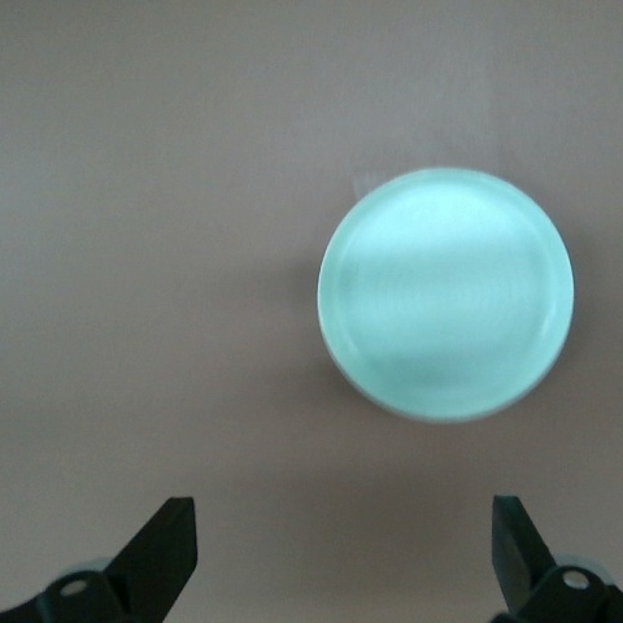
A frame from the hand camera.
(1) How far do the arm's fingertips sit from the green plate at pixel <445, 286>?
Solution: 234 millimeters.
